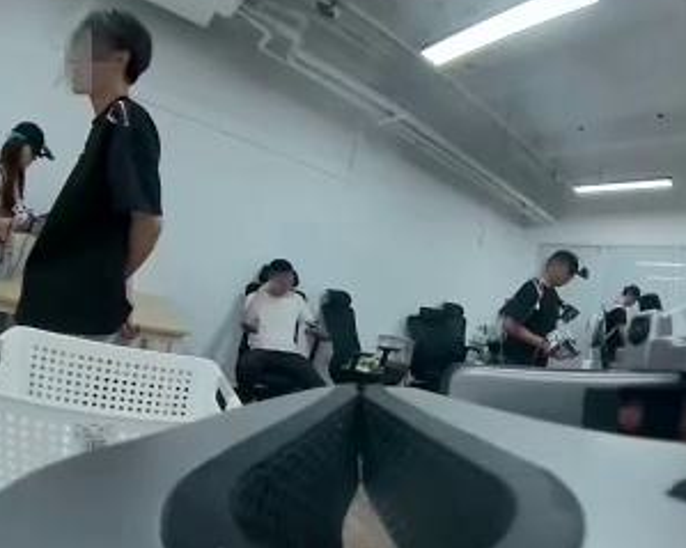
Could you work out the distance between the spot at pixel column 462, row 331 and the basket at column 90, row 402 in feet?
Best guess: 13.9 feet.
Give me the depth of the basket at column 90, row 402. Report lengths in feet.
1.7 feet.
The spot at pixel column 338, row 345 closer than the spot at pixel column 462, row 331?
Yep
depth check: the spot at pixel column 375, row 1 vs the spot at pixel column 577, row 296, which is farther
the spot at pixel column 577, row 296
In terms of distance to the camera, which is greater: the spot at pixel column 414, row 24 or the spot at pixel column 528, row 88?
The spot at pixel column 528, row 88, I'd say.
How far is the spot at pixel column 377, row 74 from where the picture was taken in feet?
10.5 feet from the camera.
how far away is the spot at pixel column 375, row 1 from the spot at pixel column 338, row 345
Report lengths in feet.
They're about 10.5 feet apart.
Give the 3D distance separating the spot at pixel column 414, row 24 and the spot at pixel column 577, row 296. Report lengths in feet.
approx 14.7 feet
